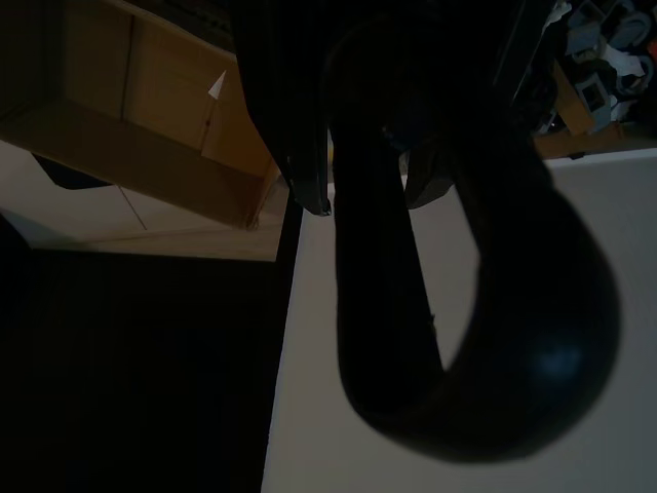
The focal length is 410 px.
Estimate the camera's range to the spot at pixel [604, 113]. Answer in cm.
43.3
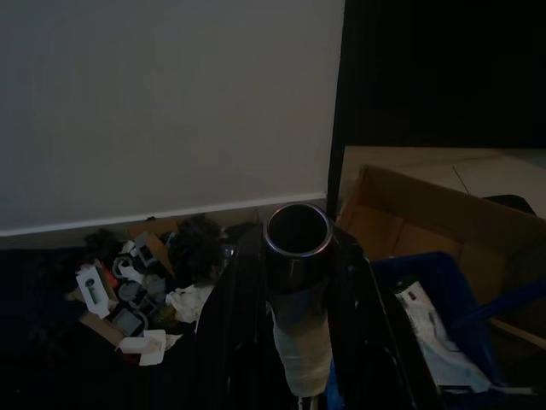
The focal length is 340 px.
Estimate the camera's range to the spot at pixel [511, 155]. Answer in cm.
79.5
